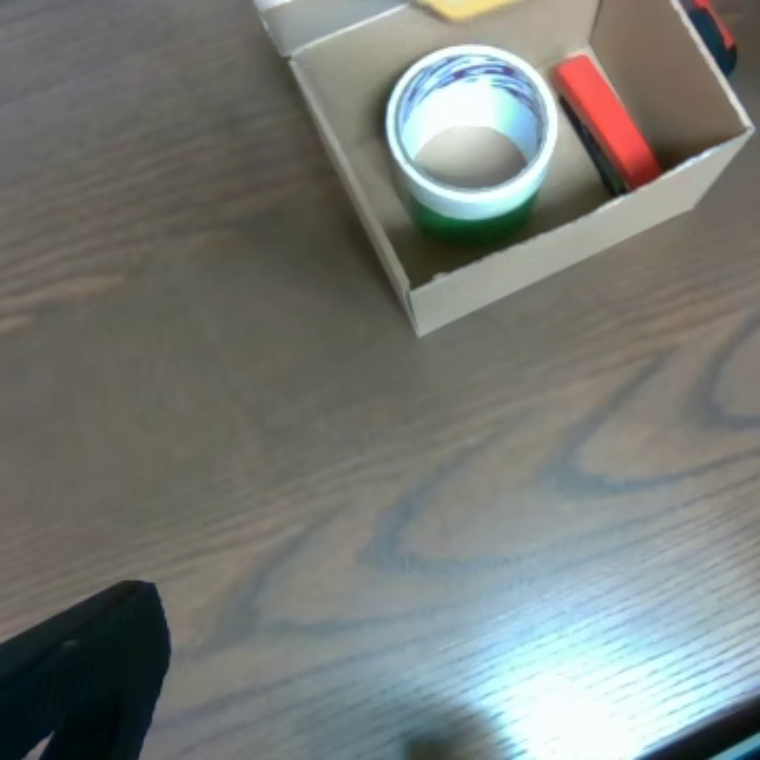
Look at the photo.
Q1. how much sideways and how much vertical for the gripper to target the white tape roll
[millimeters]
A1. left 5 mm / up 52 mm

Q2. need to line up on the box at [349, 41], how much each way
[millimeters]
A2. left 65 mm / up 74 mm

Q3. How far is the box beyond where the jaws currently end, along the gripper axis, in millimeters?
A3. 317 mm

